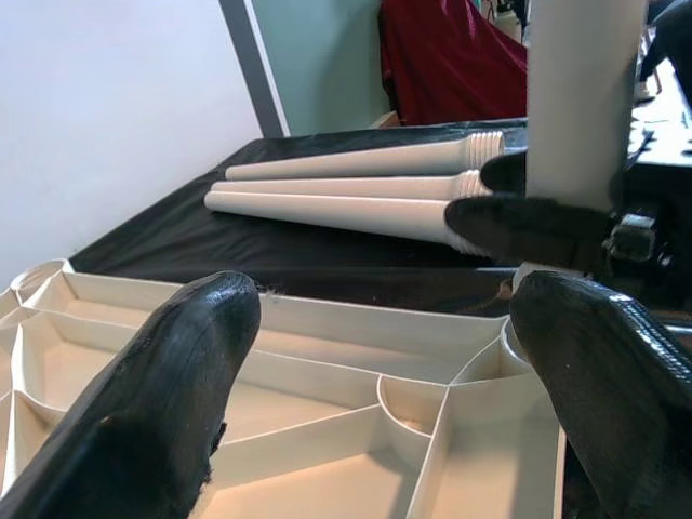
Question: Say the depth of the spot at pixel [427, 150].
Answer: By my estimate, the spot at pixel [427, 150] is 42.6 centimetres from the camera.

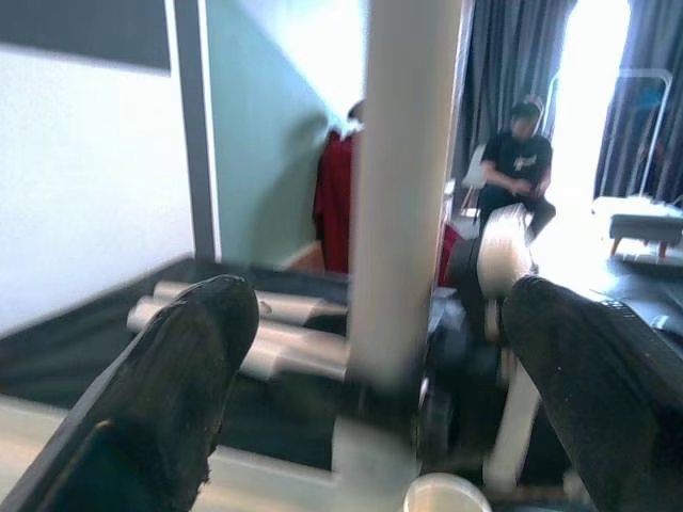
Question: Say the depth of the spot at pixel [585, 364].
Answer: By my estimate, the spot at pixel [585, 364] is 7.4 centimetres from the camera.

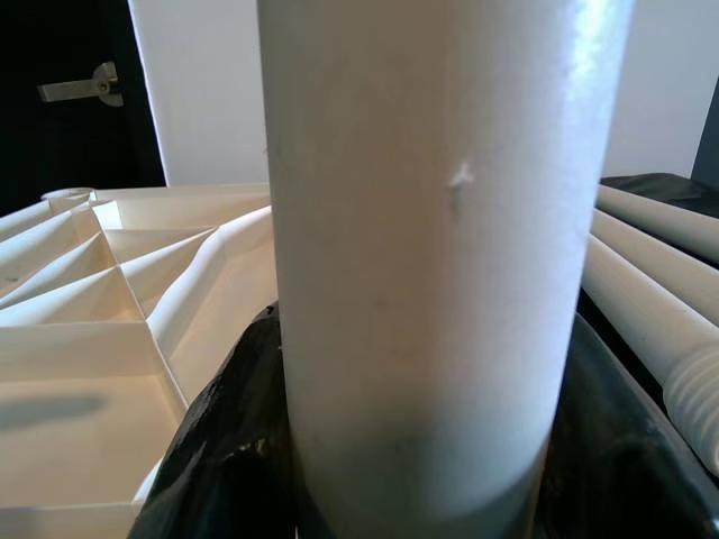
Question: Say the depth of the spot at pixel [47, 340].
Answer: By my estimate, the spot at pixel [47, 340] is 26.3 centimetres from the camera.

